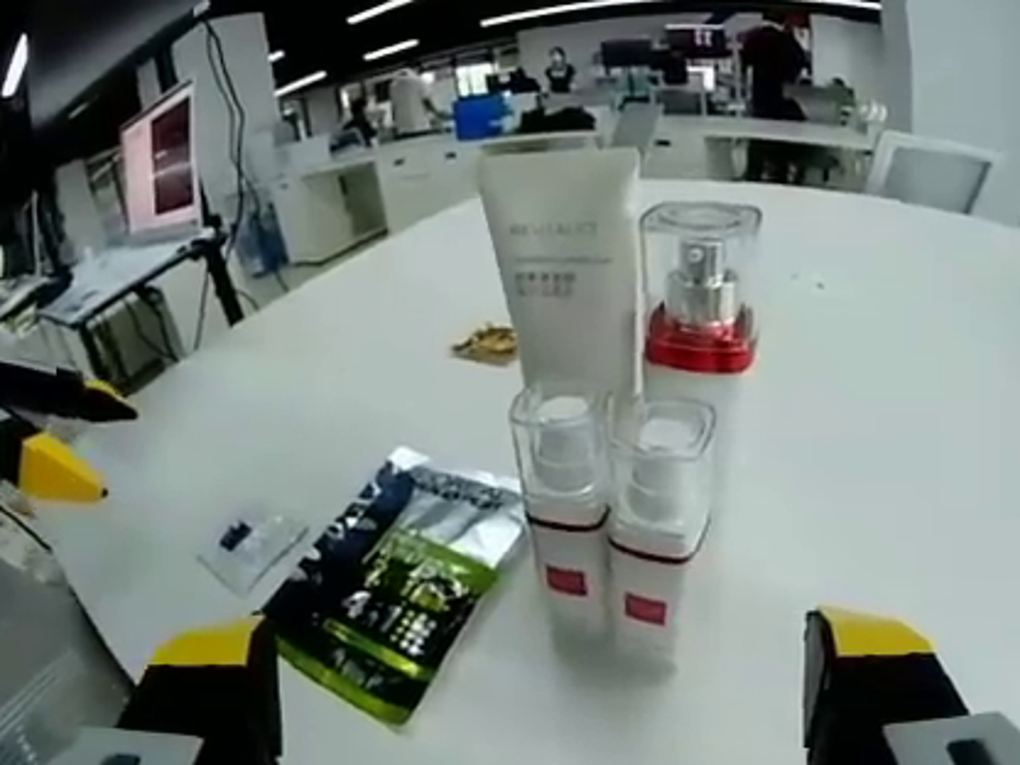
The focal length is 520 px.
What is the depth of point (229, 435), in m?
0.40
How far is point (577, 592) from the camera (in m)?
0.18
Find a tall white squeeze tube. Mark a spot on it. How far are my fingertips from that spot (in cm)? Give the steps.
Where the fingertips would meet: pixel (583, 607), depth ≈ 12.8 cm
Tall white squeeze tube: pixel (560, 204), depth ≈ 17.0 cm
Forward = object depth − fingertip depth = 17.0 − 12.8 = 4.2 cm
Right of the fingertips ≈ -0.4 cm
Down from the fingertips ≈ -12.1 cm
Straight-line distance = √(forward² + right² + down²) = √(4.2² + (-0.4)² + (-12.1)²) = 12.8 cm
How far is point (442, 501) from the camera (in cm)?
29.7
